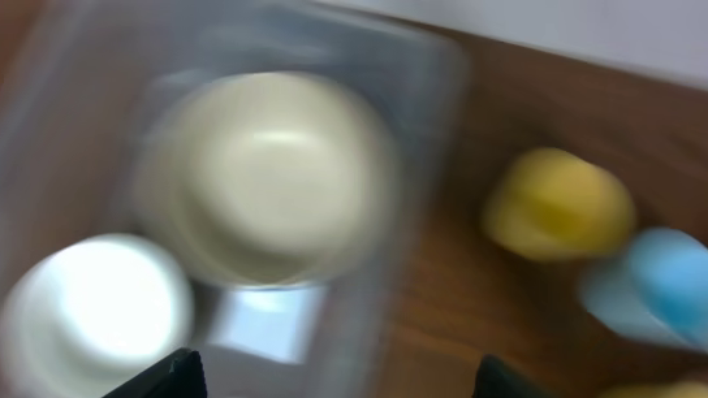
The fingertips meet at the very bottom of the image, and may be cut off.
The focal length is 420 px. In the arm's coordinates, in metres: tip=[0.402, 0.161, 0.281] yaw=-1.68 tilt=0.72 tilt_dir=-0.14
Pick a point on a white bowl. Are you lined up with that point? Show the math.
White bowl: at (266, 193)
Spot straight below the gripper: (325, 366)
Gap right in the image ≈ -0.056 m
Gap up in the image ≈ 0.151 m
Image right, in the arm's axes = (cos(yaw), sin(yaw)) = (cos(-1.68), sin(-1.68)) = (-0.109, -0.994)
Image up, in the arm's axes = (-sin(yaw), cos(yaw)) = (0.994, -0.109)
Move = gap right × image right + gap up × image up = -0.056 × (-0.109, -0.994) + 0.151 × (0.994, -0.109) = (0.156, 0.039) m
Target = tip + move = (0.402, 0.161) + (0.156, 0.039) = (0.558, 0.200) m
Length of the move = √(0.156² + 0.039²) = 0.161 m
Lined up (within 0.02 m)? 0.161 ≥ 0.02, so no
